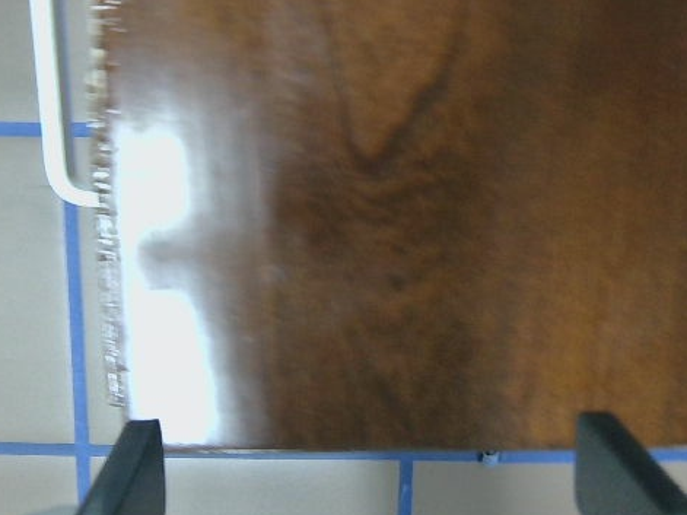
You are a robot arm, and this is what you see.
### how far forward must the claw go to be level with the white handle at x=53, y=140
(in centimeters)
15.6

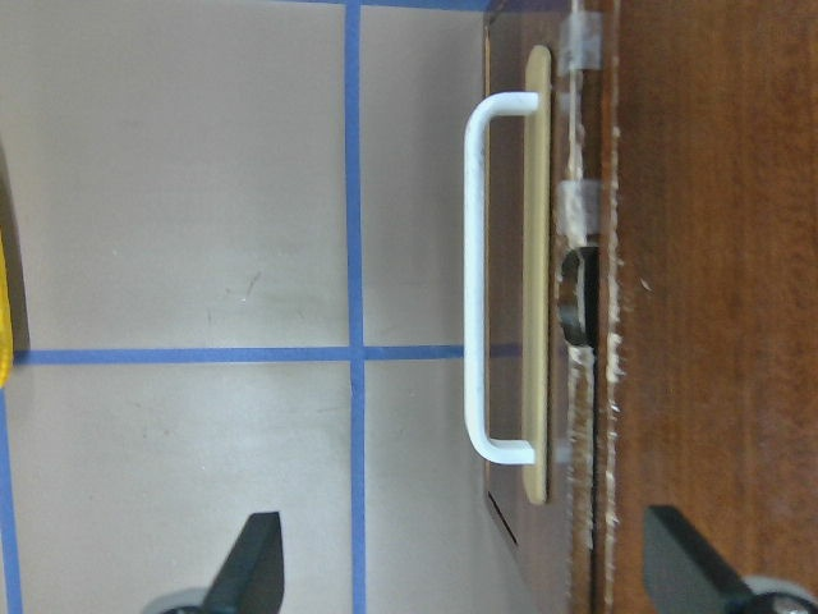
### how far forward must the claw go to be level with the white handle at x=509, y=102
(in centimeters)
11.3

